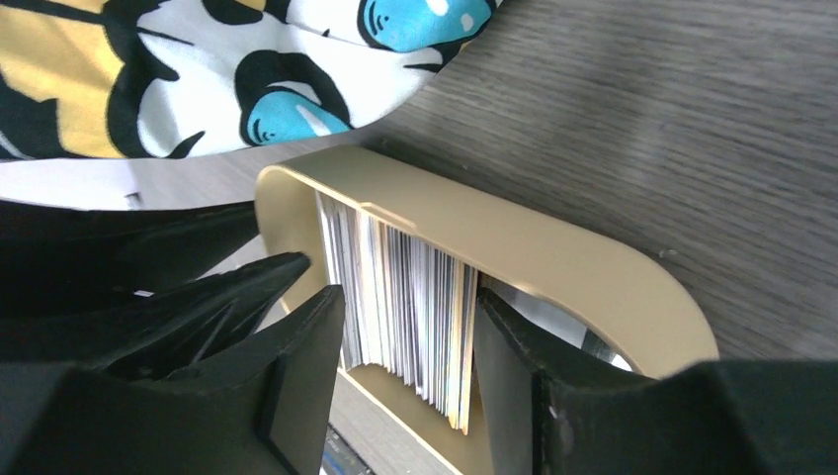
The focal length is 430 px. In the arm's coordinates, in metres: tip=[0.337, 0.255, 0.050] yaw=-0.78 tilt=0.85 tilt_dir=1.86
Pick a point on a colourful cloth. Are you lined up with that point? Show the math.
Colourful cloth: at (143, 78)
Where the gripper would land if it went straight down: (427, 282)
Error right in the image ≈ -0.026 m
Error up in the image ≈ 0.074 m
Image right, in the arm's axes = (cos(yaw), sin(yaw)) = (cos(-0.78), sin(-0.78)) = (0.711, -0.703)
Image up, in the arm's axes = (-sin(yaw), cos(yaw)) = (0.703, 0.711)
Move = error right × image right + error up × image up = -0.026 × (0.711, -0.703) + 0.074 × (0.703, 0.711) = (0.034, 0.071) m
New position = tip + move = (0.337, 0.255) + (0.034, 0.071) = (0.371, 0.326) m
Length of the move = √(0.034² + 0.071²) = 0.079 m
Lined up (within 0.02 m)? 0.079 ≥ 0.02, so no
